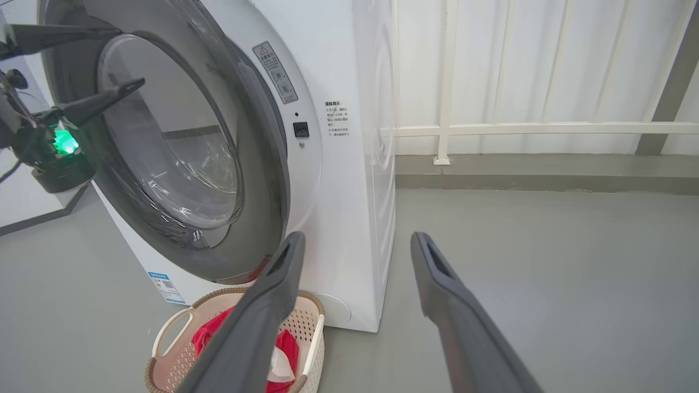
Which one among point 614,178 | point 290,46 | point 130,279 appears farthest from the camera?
point 614,178

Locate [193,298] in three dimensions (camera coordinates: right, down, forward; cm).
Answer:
(-37.8, 25.3, 65.7)

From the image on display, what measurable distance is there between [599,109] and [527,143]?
268mm

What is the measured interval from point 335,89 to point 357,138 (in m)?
0.068

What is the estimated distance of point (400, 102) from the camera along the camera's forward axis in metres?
1.098

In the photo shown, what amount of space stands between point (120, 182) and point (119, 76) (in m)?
0.186

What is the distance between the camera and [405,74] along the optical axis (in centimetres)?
106.8

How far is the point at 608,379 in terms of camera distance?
44.5cm

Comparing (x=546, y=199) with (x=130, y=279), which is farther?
(x=546, y=199)

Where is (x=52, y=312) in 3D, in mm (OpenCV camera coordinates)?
(-847, 335, 730)

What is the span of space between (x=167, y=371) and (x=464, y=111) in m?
1.229

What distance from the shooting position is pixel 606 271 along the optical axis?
65.4 cm

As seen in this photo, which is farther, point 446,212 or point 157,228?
point 446,212

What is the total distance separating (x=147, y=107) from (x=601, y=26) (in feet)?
4.487

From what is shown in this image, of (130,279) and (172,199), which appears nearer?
(172,199)

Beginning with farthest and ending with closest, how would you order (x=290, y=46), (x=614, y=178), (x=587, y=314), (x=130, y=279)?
(x=614, y=178), (x=130, y=279), (x=587, y=314), (x=290, y=46)

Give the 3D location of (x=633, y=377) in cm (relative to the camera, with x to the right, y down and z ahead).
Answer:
(50.7, 32.0, 43.9)

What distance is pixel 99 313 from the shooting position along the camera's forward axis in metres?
0.713

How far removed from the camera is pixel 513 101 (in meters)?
1.058

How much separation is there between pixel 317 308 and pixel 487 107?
1.035 meters

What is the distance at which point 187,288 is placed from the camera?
0.640m

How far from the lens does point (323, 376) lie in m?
0.510

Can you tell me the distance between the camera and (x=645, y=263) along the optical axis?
653 mm
